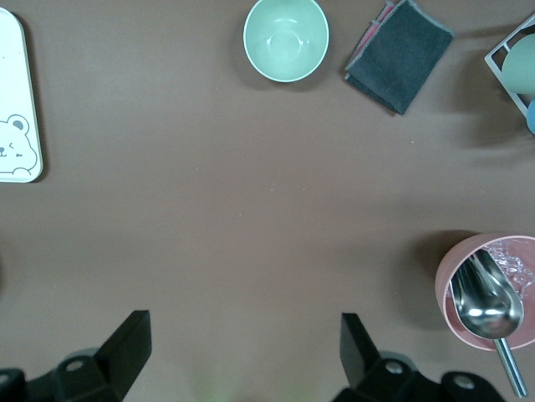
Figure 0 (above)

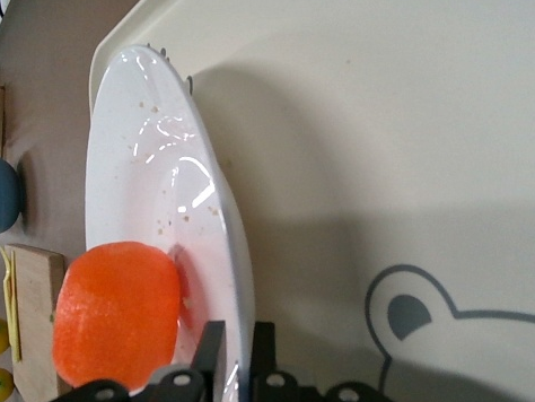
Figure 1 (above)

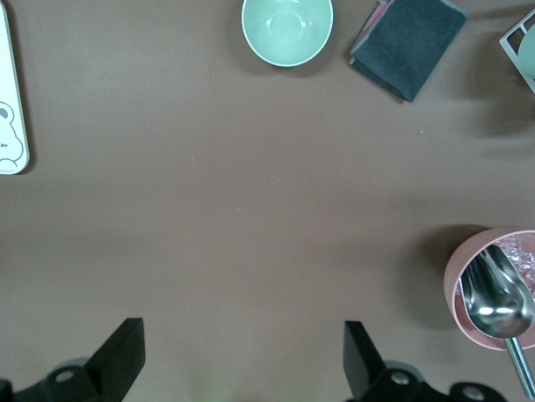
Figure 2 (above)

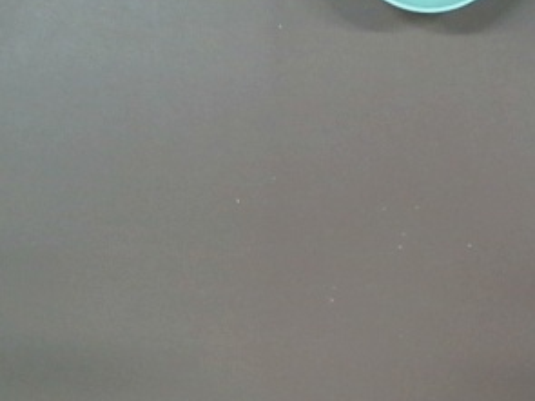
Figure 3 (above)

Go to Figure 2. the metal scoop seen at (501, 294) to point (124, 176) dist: 621 mm.
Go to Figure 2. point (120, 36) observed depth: 501 mm.
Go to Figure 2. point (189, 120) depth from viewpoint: 528 mm.
